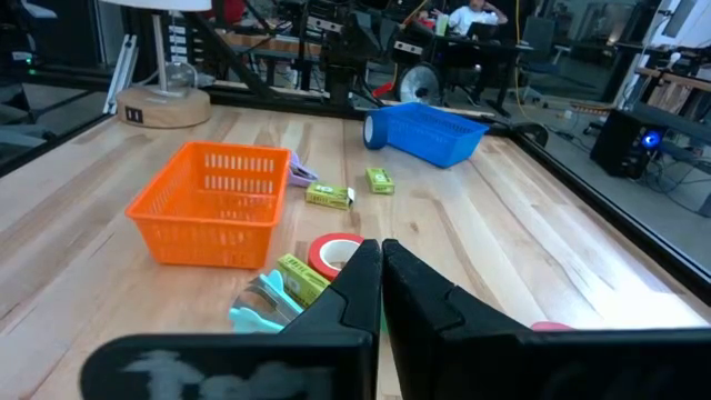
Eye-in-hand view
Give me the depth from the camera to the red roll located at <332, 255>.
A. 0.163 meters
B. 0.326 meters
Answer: B. 0.326 meters
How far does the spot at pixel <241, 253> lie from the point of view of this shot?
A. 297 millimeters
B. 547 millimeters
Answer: A. 297 millimeters
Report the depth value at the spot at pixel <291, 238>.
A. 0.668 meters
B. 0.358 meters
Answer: B. 0.358 meters
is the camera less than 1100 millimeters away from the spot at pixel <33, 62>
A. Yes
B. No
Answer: A. Yes
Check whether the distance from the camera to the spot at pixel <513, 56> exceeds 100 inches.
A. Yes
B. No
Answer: A. Yes
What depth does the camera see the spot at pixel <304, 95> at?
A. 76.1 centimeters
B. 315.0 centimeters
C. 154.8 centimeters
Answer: A. 76.1 centimeters
